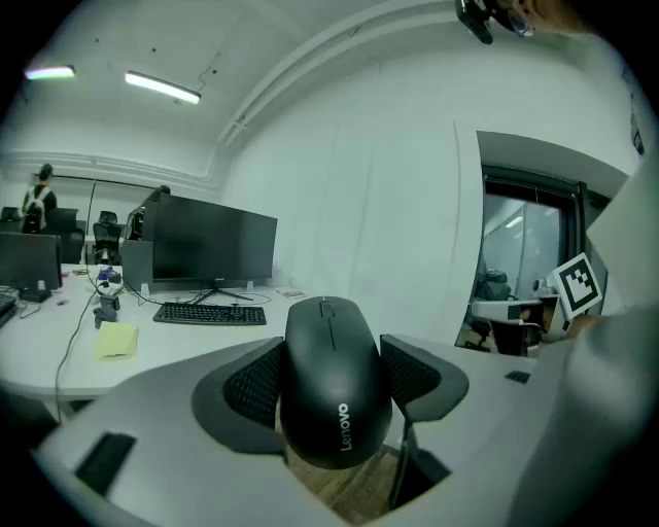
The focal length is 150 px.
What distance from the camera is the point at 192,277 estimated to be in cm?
53.8

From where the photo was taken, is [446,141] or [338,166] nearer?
[446,141]

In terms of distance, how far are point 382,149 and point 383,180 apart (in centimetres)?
21.4

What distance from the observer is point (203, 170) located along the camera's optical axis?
203.9cm

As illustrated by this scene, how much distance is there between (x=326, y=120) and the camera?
41.60 inches

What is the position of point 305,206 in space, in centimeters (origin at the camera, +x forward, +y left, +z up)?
(111.0, 18.7, 42.3)

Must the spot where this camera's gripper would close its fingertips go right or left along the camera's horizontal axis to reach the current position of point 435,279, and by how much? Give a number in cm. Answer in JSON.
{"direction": "right", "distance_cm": 43.8}

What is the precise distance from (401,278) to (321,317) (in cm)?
66.2

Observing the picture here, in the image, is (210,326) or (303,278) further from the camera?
(303,278)

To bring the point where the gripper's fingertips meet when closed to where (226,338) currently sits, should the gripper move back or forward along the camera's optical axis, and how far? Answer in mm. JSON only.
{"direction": "forward", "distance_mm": 309}

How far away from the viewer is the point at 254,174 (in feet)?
5.79

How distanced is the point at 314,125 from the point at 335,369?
1712 mm

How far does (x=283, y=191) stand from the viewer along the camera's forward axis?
130.6cm

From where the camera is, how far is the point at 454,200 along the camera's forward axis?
543 millimetres

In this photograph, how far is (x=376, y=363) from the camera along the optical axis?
0.10 meters

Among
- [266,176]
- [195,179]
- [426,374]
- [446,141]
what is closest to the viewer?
[426,374]

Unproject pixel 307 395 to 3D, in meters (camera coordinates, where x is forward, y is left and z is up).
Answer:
(0.076, 0.014, -0.080)

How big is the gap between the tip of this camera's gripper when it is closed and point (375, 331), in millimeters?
726

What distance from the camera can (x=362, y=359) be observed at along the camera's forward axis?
0.303 ft

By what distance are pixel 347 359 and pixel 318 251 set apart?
3.030ft

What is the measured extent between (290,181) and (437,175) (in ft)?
3.68

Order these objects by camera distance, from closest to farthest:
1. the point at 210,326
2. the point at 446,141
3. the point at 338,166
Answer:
the point at 210,326
the point at 446,141
the point at 338,166

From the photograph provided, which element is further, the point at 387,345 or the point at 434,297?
the point at 434,297

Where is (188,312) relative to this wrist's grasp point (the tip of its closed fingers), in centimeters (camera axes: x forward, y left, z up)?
(34.1, 54.1, -13.3)

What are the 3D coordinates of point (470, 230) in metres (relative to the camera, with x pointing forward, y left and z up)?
(0.504, -0.571, 0.136)

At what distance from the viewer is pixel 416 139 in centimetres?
63.8

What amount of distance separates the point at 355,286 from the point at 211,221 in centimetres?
76.7
